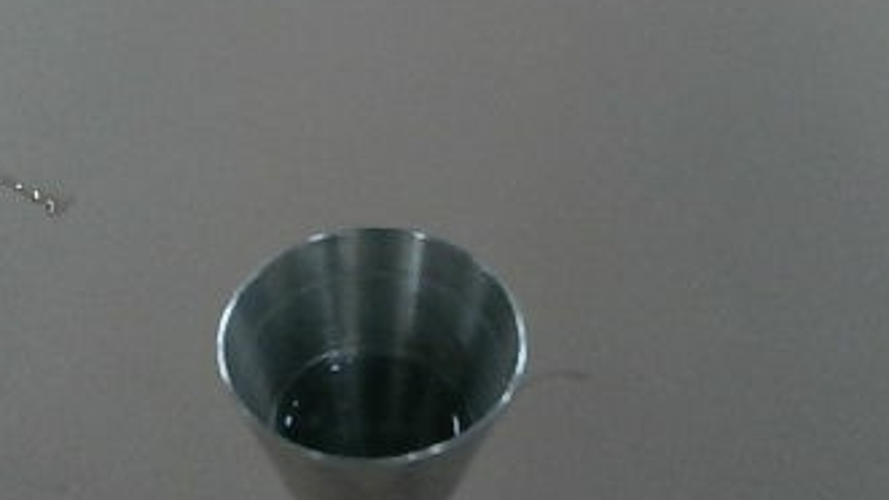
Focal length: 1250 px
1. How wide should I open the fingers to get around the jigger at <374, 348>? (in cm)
It's about 4.4 centimeters across.
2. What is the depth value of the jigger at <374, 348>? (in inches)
Somewhere near 8.6 inches.
